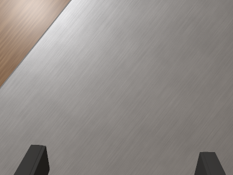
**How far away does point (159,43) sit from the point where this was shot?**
The camera is 32.4 cm from point (159,43).

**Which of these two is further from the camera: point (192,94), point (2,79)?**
Point (2,79) is more distant.

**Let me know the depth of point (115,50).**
Roughly 31.8 cm from the viewpoint.

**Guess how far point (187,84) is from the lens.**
Around 32.7 cm.

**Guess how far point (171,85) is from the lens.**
It's 32.5 cm away.

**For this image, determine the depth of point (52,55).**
Roughly 31.0 cm from the viewpoint.

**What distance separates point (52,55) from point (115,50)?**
Somewhere around 7.5 cm.

